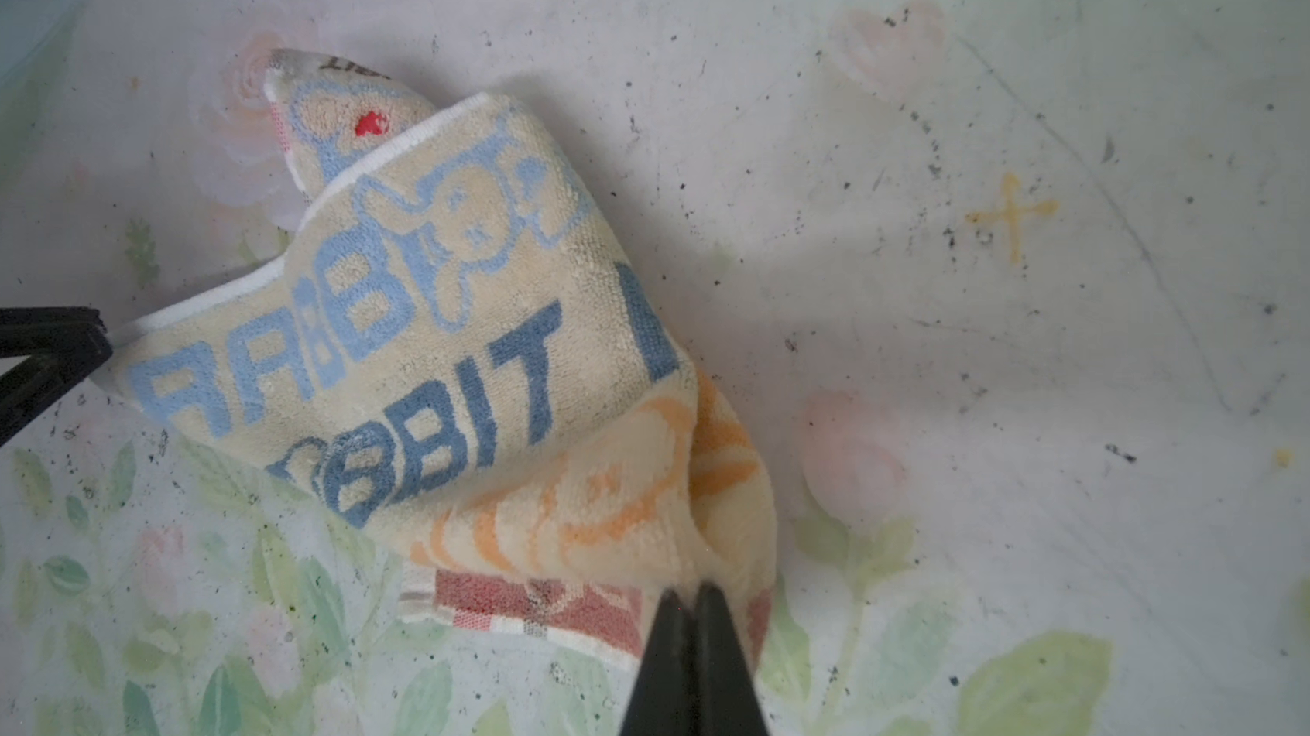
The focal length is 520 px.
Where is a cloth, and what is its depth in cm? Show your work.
Location: (446, 368)
Edges: (376, 538), (611, 231)
Size in pixels = √((611 − 376)² + (538 − 231)²) = 387 px
Physical size ≈ 14.0 cm
Distance = focal length × physical size ÷ size in pixels = 520 × 14.0 ÷ 387 = 18.8 cm
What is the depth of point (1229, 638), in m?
0.149
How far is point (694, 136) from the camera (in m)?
0.193
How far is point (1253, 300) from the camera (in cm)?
14.9
